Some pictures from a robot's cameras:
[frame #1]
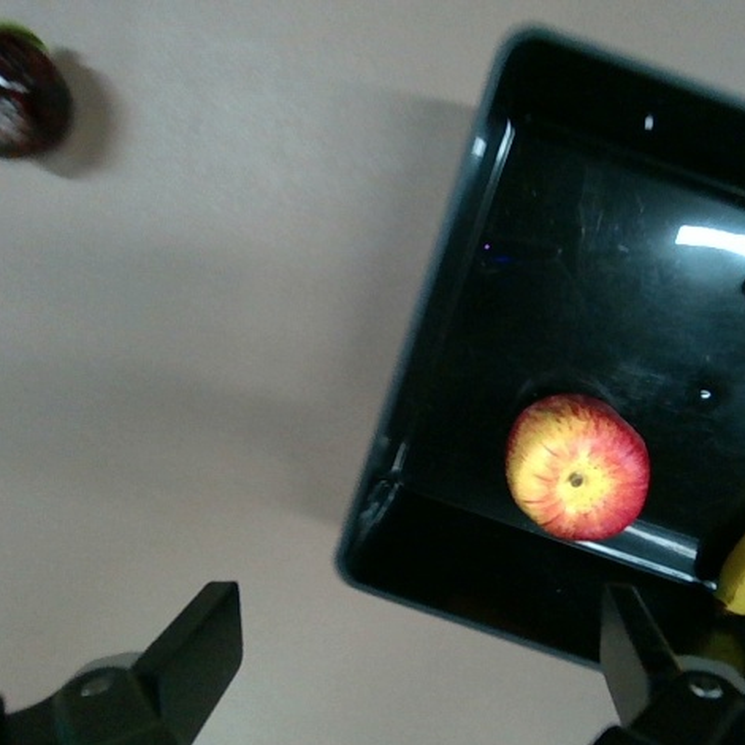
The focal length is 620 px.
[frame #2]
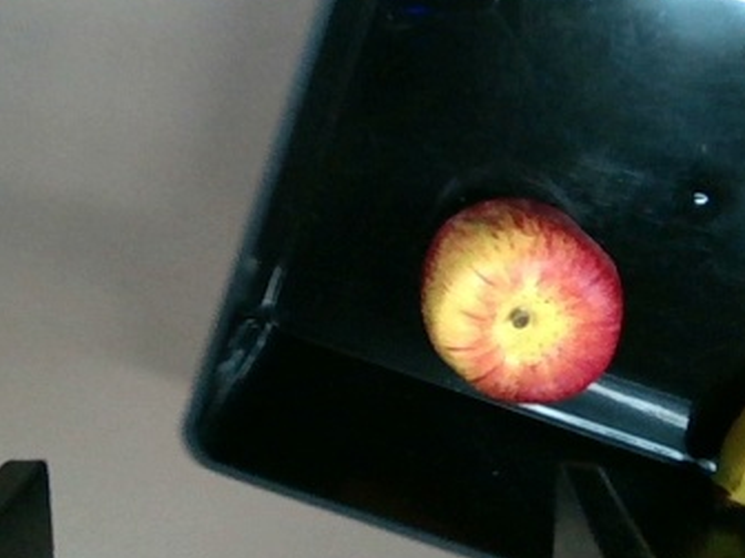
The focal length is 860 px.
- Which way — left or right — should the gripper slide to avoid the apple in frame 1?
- Left
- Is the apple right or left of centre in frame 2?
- Right
